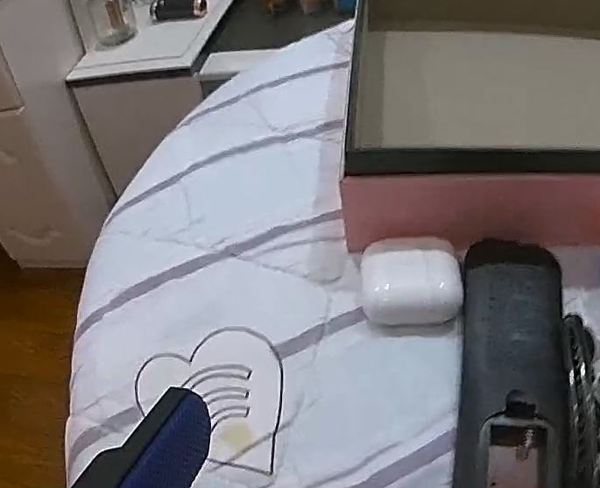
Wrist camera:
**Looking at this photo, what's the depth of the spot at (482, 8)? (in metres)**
0.377 metres

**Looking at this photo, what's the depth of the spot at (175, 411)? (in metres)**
0.104 metres

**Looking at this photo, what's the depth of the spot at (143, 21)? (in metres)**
1.111 metres

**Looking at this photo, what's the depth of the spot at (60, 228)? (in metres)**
1.157 metres

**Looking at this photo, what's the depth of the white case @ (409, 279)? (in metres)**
0.221 metres

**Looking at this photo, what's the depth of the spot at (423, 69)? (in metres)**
0.348 metres

